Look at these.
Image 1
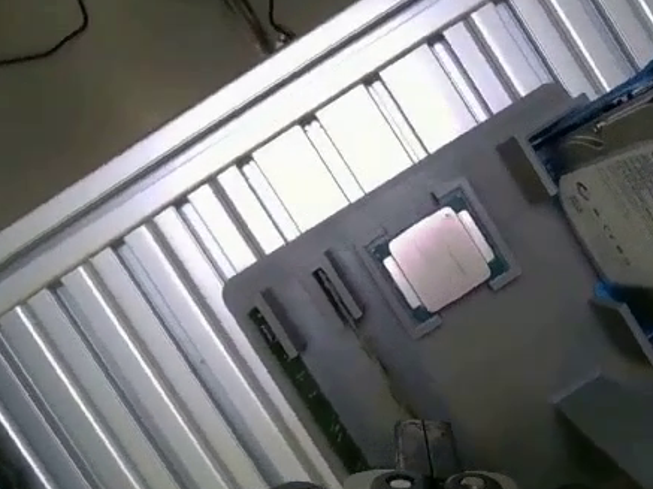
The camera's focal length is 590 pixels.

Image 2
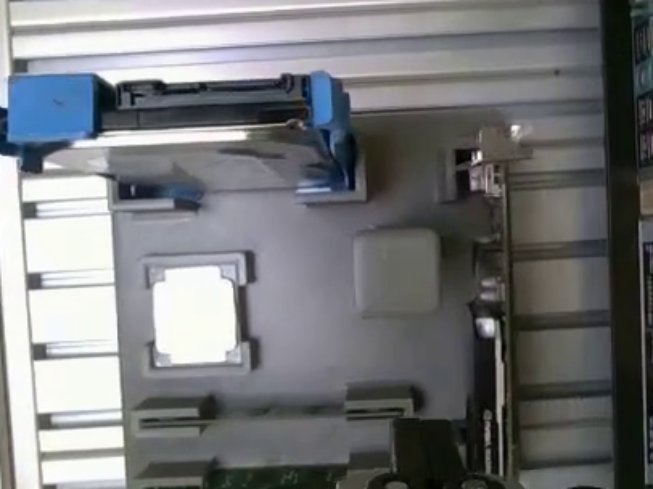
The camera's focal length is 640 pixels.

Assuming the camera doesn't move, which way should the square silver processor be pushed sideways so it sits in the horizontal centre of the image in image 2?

Right

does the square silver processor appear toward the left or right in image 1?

Right

